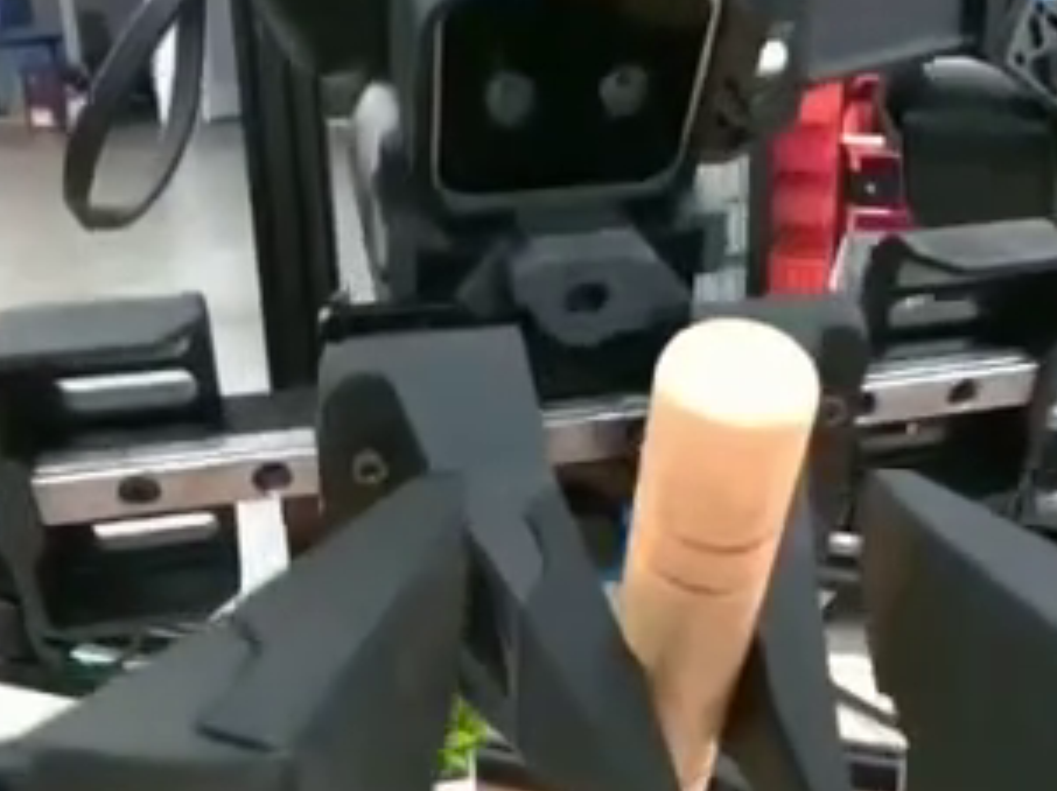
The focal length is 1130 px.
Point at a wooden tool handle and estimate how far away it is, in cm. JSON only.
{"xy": [733, 379], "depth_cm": 11.3}
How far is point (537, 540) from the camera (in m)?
0.150
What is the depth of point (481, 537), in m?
0.151
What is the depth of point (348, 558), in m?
0.084
